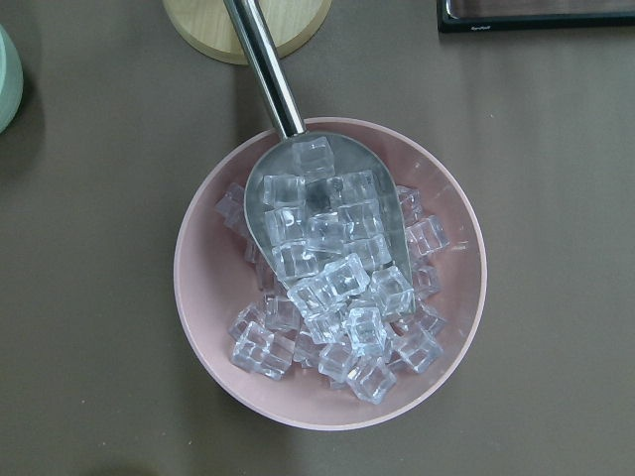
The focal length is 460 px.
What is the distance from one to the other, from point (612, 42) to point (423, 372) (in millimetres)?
327

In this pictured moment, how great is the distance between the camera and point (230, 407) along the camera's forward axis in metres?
0.385

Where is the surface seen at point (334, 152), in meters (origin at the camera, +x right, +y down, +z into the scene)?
(0.010, -0.053, 0.290)

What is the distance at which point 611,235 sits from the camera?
1.261ft

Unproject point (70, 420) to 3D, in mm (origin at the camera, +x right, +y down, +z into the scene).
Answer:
(-210, 156, 387)

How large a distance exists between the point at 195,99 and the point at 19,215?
7.19 inches

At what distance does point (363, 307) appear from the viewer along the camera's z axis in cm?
29.7

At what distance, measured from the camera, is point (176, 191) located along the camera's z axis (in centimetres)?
39.4

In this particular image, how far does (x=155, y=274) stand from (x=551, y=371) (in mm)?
342

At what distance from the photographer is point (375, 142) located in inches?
12.07

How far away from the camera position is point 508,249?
38.5 centimetres

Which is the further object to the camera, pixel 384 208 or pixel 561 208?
pixel 561 208

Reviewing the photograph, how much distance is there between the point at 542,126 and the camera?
389 mm

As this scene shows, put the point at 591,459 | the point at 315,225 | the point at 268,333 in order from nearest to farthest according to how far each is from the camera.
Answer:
the point at 315,225 → the point at 268,333 → the point at 591,459

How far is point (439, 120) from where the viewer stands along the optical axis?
1.284 ft

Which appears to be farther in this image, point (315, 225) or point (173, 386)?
point (173, 386)

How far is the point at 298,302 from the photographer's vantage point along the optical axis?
304 millimetres

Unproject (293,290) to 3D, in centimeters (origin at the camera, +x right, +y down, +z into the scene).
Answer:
(-1.7, 3.5, 30.2)

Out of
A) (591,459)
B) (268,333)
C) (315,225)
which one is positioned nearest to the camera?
(315,225)

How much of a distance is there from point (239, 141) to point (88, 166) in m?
0.132

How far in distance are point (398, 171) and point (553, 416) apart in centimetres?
24.4

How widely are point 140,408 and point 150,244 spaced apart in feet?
0.454

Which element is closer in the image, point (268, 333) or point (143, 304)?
point (268, 333)
